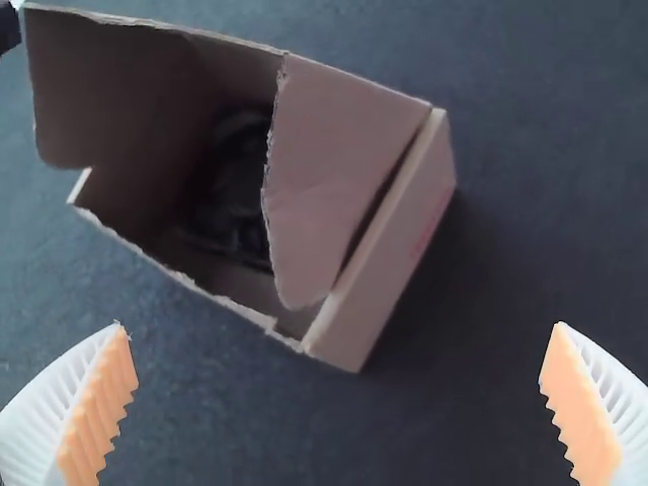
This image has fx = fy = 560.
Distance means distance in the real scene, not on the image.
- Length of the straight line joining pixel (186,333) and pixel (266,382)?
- Approximately 6.4 centimetres.
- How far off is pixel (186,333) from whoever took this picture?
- Approximately 34.3 centimetres.
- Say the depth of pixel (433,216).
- Approximately 30.8 centimetres.
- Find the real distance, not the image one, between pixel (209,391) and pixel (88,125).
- Approximately 17.4 centimetres.
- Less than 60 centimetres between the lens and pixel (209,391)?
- Yes.
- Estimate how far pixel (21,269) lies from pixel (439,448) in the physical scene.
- Approximately 35.6 centimetres.
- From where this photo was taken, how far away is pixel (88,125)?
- Approximately 26.1 centimetres.
